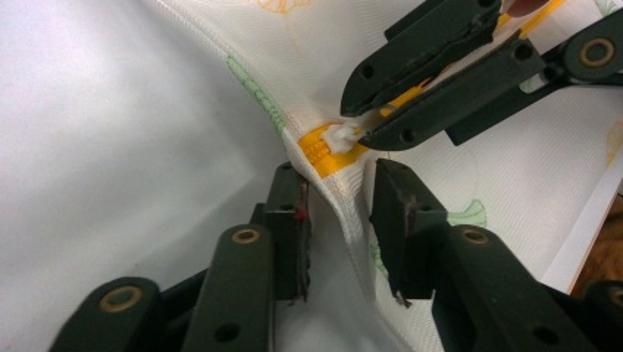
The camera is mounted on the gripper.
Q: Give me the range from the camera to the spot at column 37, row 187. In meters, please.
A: About 0.092 m from the camera.
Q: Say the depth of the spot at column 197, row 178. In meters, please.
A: Approximately 0.107 m.
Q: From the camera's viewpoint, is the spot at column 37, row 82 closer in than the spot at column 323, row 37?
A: Yep
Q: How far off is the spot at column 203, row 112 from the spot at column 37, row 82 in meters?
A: roughly 0.051 m
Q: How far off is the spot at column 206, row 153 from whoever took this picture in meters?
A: 0.111 m from the camera.
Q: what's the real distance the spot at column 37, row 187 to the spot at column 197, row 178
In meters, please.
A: Estimated: 0.044 m.
